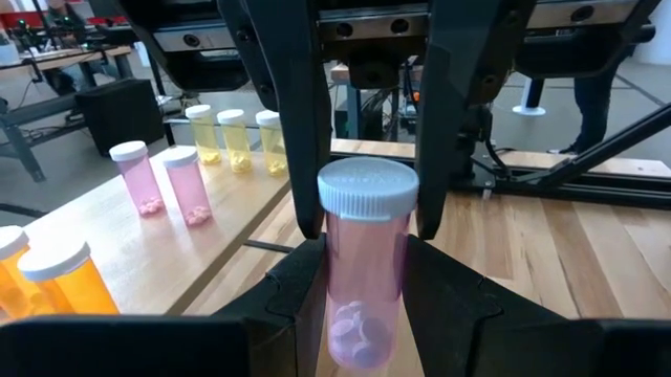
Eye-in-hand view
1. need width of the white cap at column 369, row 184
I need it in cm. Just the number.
2.7
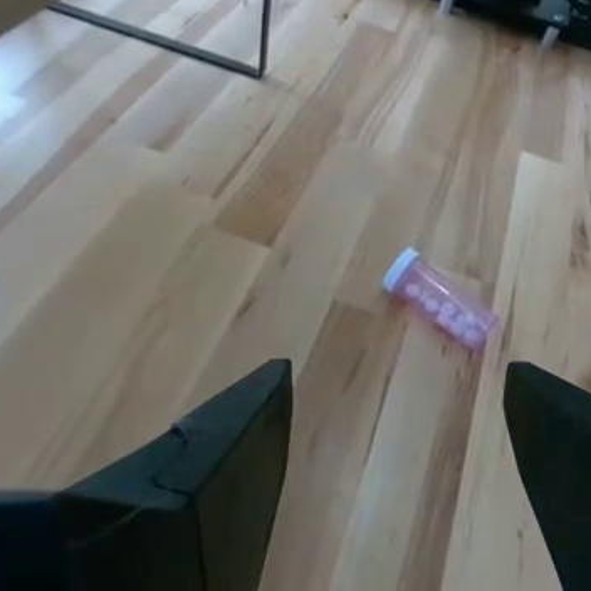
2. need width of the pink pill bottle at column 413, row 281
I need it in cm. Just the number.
2.3
